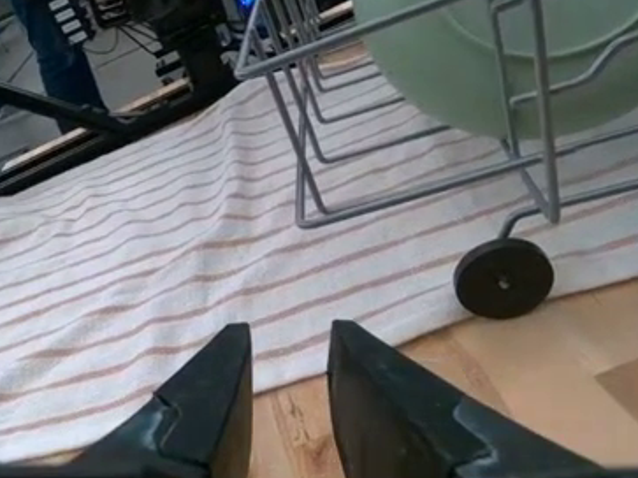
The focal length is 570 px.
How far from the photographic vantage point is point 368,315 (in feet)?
1.080

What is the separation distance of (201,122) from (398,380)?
64.1 centimetres

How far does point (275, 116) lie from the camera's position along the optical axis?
0.606m

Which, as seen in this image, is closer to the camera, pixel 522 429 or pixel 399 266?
pixel 522 429

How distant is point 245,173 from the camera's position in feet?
1.719

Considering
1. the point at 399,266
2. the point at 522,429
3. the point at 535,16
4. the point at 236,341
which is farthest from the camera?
the point at 399,266

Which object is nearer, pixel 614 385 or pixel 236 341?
pixel 236 341

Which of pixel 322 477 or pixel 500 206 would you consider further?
pixel 500 206

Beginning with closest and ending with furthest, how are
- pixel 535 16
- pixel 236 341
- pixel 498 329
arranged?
pixel 236 341 < pixel 535 16 < pixel 498 329

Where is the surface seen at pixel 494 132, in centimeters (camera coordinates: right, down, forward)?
(9.7, -5.9, 33.9)

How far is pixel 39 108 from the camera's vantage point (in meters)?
0.703

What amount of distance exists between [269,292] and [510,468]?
0.321 m

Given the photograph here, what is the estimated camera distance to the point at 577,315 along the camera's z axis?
0.959ft

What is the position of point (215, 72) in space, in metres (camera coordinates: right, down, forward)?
(-0.133, -0.211, 0.721)

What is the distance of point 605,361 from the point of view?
0.268 metres

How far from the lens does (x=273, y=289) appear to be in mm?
376

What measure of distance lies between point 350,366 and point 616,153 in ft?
1.119

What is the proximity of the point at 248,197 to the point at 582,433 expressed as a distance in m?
0.316

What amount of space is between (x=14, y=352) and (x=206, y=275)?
0.165 m

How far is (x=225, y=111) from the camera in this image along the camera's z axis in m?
0.648

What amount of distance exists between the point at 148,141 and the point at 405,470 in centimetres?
68.3

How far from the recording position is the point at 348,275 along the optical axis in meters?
0.364

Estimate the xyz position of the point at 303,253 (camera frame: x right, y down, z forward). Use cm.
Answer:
(-1.2, 1.1, 39.8)
